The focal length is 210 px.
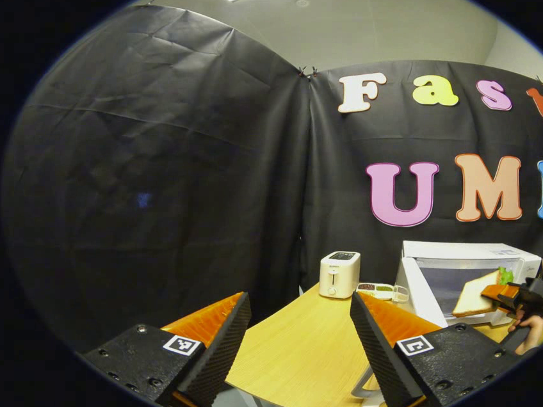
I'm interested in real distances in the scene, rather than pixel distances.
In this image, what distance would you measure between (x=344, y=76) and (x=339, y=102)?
24.1cm

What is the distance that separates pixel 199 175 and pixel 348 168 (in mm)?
636

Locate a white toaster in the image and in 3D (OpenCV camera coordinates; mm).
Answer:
(339,274), at (219, 267, 612)

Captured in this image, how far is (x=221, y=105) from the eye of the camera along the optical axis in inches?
23.65

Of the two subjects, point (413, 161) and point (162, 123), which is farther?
point (413, 161)

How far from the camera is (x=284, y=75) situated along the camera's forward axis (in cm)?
88.1

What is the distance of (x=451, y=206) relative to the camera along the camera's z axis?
1.785 ft

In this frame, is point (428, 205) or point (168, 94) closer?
point (168, 94)

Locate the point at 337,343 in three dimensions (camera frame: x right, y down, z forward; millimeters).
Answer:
(133, 365, 344)

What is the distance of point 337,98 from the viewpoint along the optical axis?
0.93 m

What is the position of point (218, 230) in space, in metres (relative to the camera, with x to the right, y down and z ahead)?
(-0.160, 0.089, 0.598)

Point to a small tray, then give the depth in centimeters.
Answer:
[376,289], 62.4 centimeters

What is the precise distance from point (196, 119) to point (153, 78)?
21.9 cm

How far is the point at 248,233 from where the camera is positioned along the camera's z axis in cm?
68.2

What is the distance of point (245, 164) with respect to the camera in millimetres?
684

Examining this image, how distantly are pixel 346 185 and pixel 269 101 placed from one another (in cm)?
54.4

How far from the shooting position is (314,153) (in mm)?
973

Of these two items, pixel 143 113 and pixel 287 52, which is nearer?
pixel 143 113

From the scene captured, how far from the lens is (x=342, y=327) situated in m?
0.42
